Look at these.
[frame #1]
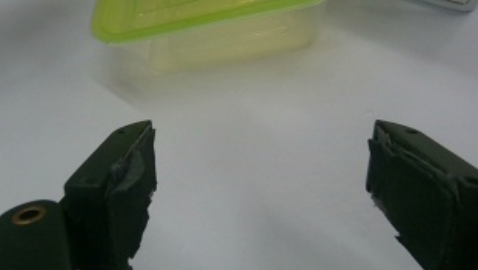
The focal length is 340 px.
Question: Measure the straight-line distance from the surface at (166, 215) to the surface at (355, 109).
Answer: 0.123 meters

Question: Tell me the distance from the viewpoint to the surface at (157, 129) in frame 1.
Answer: 0.218 meters or so.

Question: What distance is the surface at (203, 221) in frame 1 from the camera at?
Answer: Close to 0.182 meters.

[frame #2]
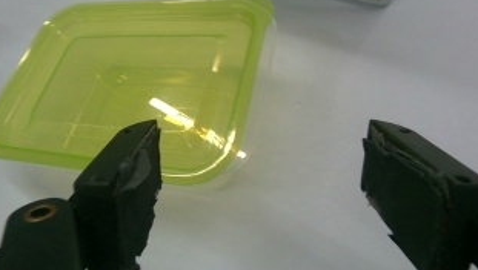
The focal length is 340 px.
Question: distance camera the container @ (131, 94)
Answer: The depth is 0.228 meters.

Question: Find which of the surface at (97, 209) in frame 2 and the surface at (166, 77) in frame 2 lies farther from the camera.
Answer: Probably the surface at (166, 77) in frame 2.

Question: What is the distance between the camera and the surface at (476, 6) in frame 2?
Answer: The depth is 0.205 meters.

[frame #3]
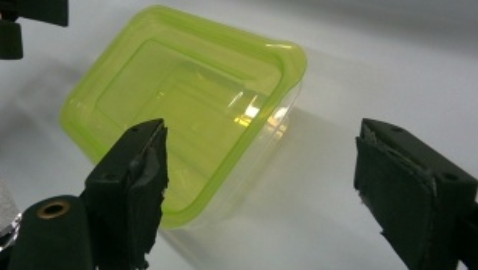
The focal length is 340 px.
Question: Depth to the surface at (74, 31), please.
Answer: 0.374 meters, roughly.

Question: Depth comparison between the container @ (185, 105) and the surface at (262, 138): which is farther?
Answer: The farther one is the container @ (185, 105).

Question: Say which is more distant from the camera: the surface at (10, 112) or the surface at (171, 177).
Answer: The surface at (10, 112) sits farther back.

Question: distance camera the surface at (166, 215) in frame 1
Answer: 0.188 meters.

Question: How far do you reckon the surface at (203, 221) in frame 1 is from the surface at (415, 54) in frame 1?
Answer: Approximately 0.157 meters.

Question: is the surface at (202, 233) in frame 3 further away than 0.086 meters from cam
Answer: yes

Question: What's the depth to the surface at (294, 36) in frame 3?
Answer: It's 0.238 meters away.

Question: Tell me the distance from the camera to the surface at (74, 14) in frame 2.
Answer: It's 0.215 meters away.

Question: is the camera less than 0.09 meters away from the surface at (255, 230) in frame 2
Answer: no

